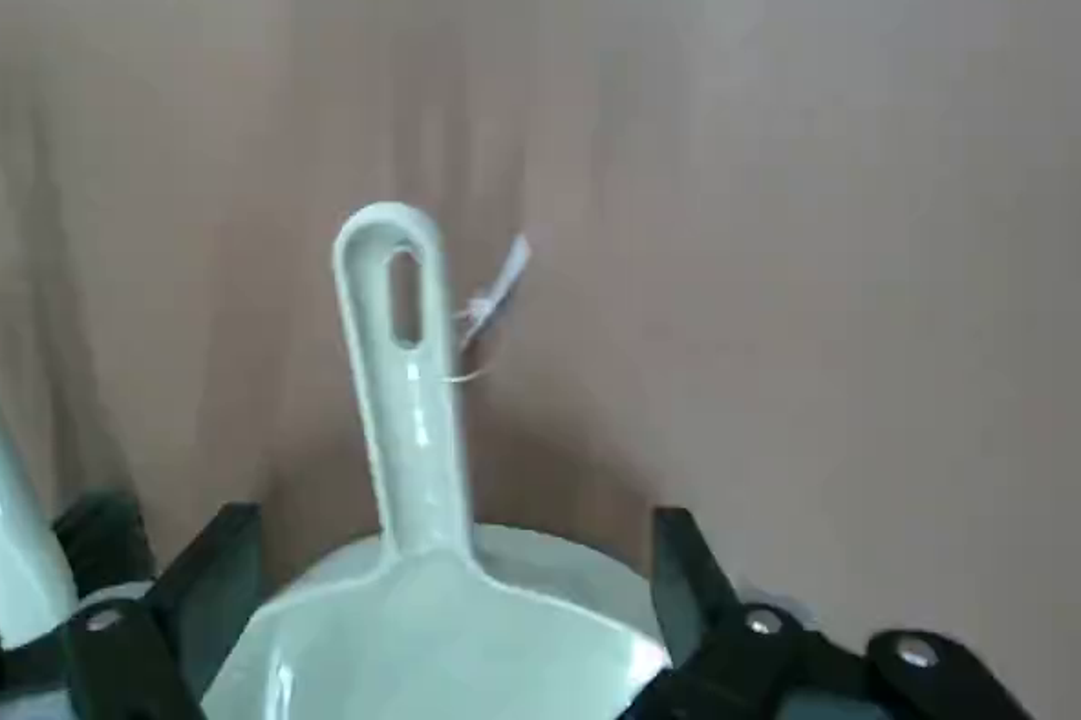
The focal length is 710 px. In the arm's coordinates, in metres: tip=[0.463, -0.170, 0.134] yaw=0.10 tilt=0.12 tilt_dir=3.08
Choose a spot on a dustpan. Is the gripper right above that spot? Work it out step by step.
Dustpan: at (432, 649)
Spot straight below the gripper: (523, 380)
Offset right in the picture ≈ -0.033 m
Offset up in the picture ≈ -0.101 m
Picture right, in the arm's axes = (cos(yaw), sin(yaw)) = (cos(0.10), sin(0.10)) = (0.995, 0.100)
Picture up, in the arm's axes = (-sin(yaw), cos(yaw)) = (-0.100, 0.995)
Move = offset right × picture right + offset up × picture up = -0.033 × (0.995, 0.100) + (-0.101) × (-0.100, 0.995) = (-0.023, -0.104) m
Target = tip + move = (0.463, -0.170) + (-0.023, -0.104) = (0.440, -0.274) m
Length of the move = √((-0.023)² + (-0.104)²) = 0.107 m
Lined up (within 0.02 m)? 0.107 ≥ 0.02, so no
